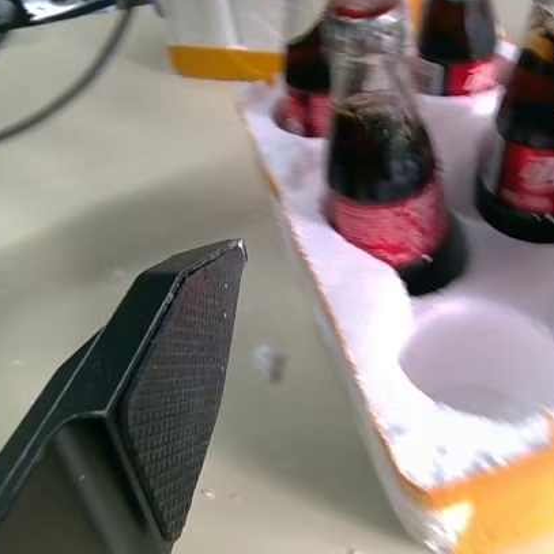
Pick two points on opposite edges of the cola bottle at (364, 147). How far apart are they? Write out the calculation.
True span ≈ 4.1 cm
Endpoints: (328, 157), (426, 131)
Apparent span = √((426 - 328)² + (157 - 131)²) = 101 px
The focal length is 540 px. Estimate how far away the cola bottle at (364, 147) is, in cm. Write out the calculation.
Distance = focal length · true span / apparent span = 540 · 4.1 / 101 = 21.9 cm
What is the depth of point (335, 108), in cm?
21.2
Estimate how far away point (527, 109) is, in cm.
23.0
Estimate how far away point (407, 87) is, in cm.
20.1
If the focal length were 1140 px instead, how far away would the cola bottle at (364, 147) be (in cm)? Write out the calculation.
Distance = focal length · true span / apparent span = 1140 · 4.1 / 101 = 46.3 cm
